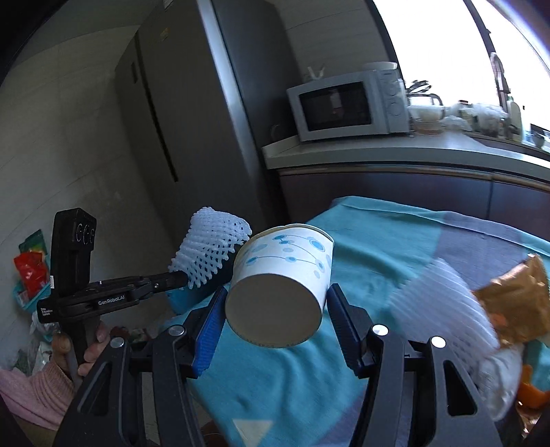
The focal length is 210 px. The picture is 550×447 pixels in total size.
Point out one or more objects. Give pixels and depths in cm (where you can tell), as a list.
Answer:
- microwave (347,107): 64.5 cm
- teal tablecloth (378,248): 28.9 cm
- gold foil wrapper (516,303)
- tall fridge (206,103): 60.9 cm

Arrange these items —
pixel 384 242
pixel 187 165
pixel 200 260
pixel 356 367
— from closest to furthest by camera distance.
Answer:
pixel 356 367
pixel 200 260
pixel 384 242
pixel 187 165

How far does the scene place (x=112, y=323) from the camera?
41.64 inches

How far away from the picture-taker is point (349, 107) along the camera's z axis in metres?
0.642

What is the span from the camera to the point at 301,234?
130 millimetres

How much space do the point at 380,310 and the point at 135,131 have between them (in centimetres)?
142.9

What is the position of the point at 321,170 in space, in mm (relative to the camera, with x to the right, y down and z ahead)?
(143, -218, 646)

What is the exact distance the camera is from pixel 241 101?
2.031 feet

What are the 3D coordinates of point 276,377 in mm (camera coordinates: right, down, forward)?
(0, 135, 174)

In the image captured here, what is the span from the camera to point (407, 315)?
0.182m

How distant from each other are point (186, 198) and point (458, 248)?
109.3 cm

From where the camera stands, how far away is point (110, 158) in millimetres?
975

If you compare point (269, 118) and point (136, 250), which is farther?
point (136, 250)

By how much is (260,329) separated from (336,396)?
0.113 metres

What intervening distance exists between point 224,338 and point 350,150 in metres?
0.577

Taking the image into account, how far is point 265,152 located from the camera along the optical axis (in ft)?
2.348

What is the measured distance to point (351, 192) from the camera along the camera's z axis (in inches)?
24.82
